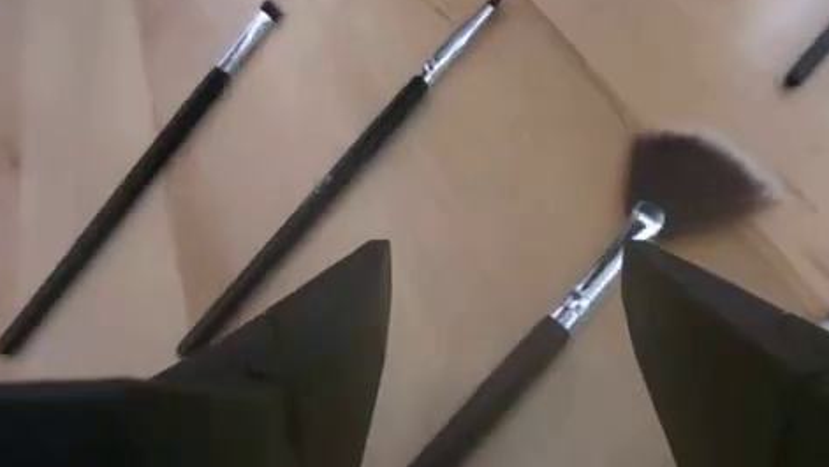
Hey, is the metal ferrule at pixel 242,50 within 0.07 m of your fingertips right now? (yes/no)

no

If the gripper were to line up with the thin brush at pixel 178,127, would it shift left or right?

left

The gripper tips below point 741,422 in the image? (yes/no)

no

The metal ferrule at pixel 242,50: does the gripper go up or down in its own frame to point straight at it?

up

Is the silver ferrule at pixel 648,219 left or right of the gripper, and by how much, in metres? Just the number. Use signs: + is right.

+0.040

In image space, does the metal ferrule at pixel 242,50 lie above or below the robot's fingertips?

above

